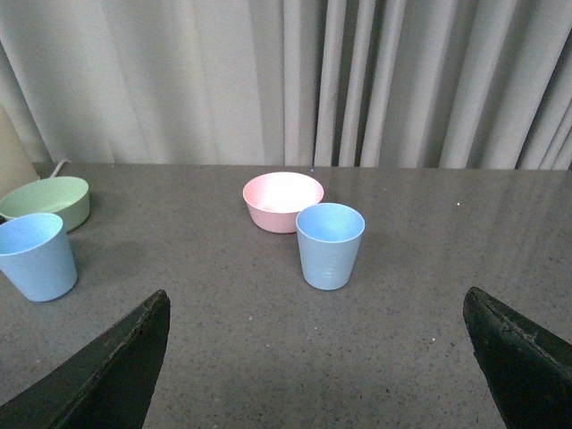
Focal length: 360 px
Q: If a grasp were aimed at the exact centre of this view, on which side of the gripper would the mint-green bowl at (63, 196) be, right or left? Answer in JSON.
A: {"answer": "left"}
Q: Which way should I slide the crop box to centre the mint-green bowl at (63, 196), right or left? Answer in JSON.
A: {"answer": "left"}
